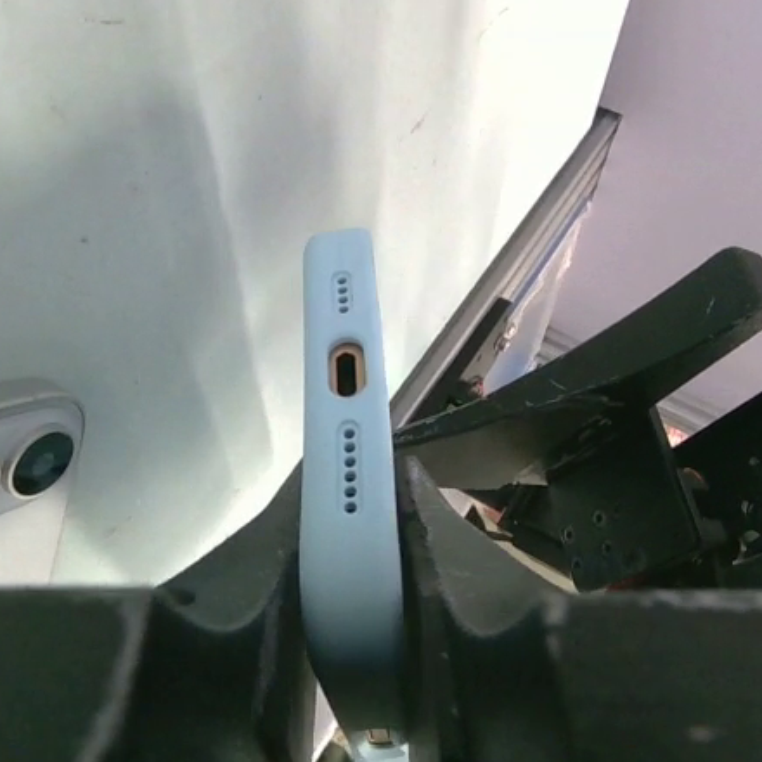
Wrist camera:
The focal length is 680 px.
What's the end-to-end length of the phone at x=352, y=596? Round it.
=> Around 9 centimeters, longest side.
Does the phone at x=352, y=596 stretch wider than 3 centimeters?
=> Nope
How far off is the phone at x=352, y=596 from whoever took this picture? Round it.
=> Somewhere near 9 centimeters.
